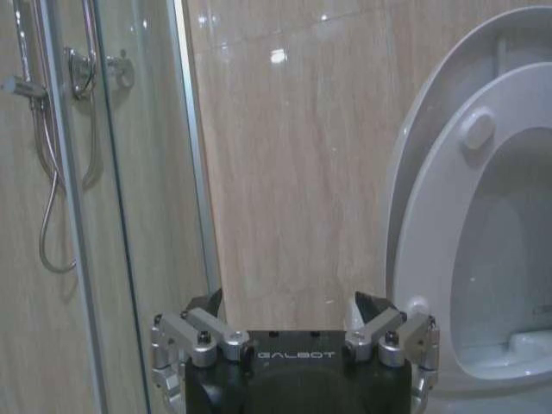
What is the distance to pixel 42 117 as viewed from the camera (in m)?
0.863

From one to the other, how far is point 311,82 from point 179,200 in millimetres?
467

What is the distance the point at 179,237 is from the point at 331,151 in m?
0.470

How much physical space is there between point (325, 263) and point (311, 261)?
0.041 m

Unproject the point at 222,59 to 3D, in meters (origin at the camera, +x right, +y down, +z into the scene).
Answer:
(-0.177, -0.366, 0.876)

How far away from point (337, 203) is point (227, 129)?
379 millimetres

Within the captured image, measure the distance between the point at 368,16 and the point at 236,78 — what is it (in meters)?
0.420

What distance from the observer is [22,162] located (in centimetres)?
96.1

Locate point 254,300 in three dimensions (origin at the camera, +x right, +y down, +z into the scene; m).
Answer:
(-0.072, 0.197, 0.854)

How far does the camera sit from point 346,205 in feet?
2.709

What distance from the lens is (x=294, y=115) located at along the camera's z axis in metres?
0.847

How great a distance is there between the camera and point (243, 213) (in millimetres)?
864

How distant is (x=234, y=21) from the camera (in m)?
0.872

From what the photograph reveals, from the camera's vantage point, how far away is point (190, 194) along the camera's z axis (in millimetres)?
830

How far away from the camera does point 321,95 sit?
2.751ft

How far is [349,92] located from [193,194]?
1.701ft

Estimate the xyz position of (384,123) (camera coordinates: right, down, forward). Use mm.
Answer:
(310, -199, 816)

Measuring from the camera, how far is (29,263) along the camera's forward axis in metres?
0.959
